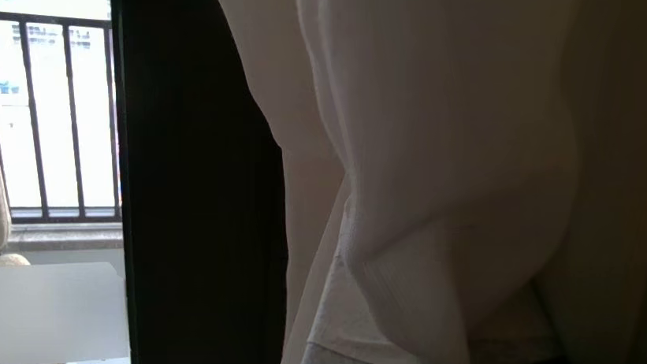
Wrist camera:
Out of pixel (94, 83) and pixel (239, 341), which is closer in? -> pixel (239, 341)
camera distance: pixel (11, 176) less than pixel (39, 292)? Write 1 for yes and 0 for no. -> 0
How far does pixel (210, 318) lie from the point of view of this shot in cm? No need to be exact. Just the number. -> 39
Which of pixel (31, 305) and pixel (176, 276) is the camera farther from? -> pixel (31, 305)
